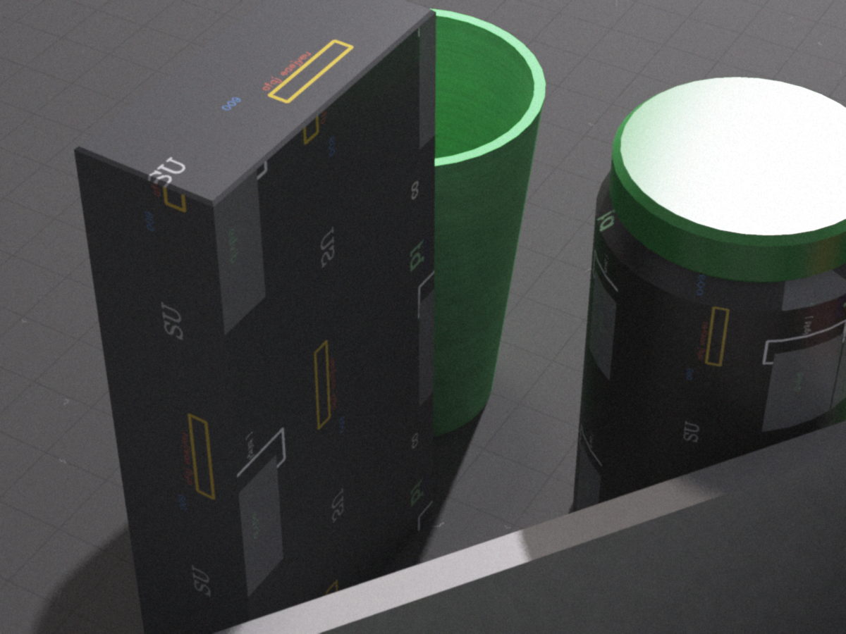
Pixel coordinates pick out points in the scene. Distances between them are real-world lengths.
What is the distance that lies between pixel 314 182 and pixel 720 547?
0.480 ft

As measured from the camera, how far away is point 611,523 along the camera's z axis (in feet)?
1.564

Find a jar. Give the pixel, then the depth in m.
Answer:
[713, 284], 0.473 m

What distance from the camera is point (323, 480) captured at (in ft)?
1.651

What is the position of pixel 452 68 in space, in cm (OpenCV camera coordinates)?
(0.9, -7.4, 58.3)

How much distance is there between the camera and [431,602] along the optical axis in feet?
1.514

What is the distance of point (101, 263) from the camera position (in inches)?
17.32

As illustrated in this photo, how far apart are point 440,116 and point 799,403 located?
157 millimetres

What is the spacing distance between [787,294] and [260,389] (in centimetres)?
13.0

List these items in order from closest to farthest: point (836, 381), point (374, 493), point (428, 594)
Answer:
point (428, 594), point (836, 381), point (374, 493)

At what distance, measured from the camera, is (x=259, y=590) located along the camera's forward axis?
49.4 centimetres

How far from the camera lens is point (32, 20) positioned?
2.559 ft

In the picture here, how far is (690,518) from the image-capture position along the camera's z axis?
1.589 ft

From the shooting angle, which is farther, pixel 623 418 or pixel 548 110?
pixel 548 110

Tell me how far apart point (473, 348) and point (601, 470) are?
67mm

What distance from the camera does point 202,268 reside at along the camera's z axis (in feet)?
1.379

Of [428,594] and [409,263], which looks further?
[409,263]

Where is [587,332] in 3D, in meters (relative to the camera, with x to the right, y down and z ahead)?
(0.044, 0.004, 0.525)
